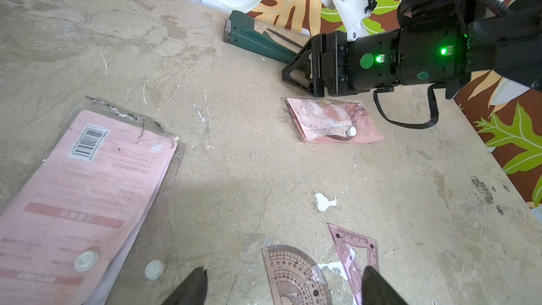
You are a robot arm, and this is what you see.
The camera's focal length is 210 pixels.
Query: Along the hand's own axes, what displacement gets it to the half-round protractor near (x=298, y=284)? No need to be exact.
Result: 0.01 m right, 0.10 m down, 0.07 m forward.
Query: What left-right shift would put the TCP in line with the torn pink wrapper near (x=325, y=119)? No need to be exact.
Result: 0.06 m right.
Query: Do I correct left or right to get aligned with the ruler near (x=349, y=240)?
Result: Right.
